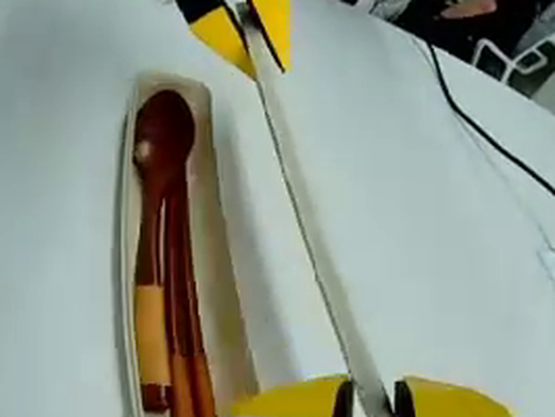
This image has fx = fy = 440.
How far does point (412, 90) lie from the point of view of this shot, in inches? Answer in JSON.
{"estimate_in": 20}

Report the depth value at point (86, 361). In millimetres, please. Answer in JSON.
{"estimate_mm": 166}

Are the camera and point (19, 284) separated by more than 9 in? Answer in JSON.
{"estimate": false}

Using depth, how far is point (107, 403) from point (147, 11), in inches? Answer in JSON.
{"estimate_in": 13}

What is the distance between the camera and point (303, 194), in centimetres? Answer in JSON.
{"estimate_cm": 18}

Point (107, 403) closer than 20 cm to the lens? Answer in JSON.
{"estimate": true}

